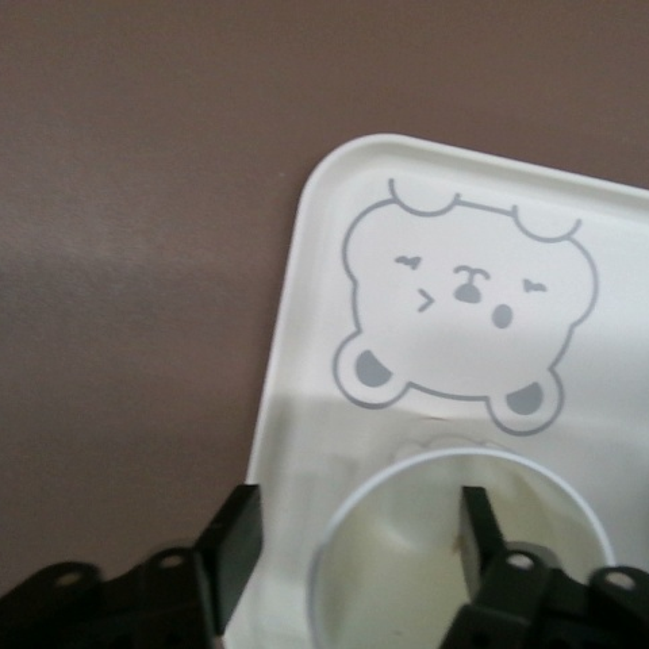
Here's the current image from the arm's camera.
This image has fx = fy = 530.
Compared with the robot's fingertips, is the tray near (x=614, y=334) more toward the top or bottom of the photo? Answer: The tray near (x=614, y=334) is closer to the top edge than the robot's fingertips.
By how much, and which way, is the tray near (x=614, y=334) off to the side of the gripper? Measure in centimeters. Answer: 10.0 cm to the right, more or less.
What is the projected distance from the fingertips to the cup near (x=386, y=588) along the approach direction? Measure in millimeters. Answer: About 16 mm along the axis.
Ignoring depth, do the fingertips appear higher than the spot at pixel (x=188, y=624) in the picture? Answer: Yes.
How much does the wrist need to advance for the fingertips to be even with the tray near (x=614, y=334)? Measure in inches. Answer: 2.1 in.
